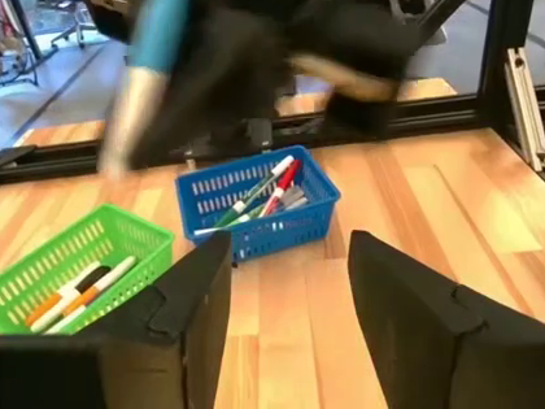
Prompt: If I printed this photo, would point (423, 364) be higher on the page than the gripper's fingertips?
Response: No.

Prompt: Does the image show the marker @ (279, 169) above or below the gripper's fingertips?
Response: The marker @ (279, 169) appears above the gripper's fingertips in the image.

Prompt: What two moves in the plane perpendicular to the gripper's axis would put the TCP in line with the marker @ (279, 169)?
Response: Move 1.7 cm right and 9.6 cm down.

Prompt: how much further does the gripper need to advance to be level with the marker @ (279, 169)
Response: 35.2 cm more.

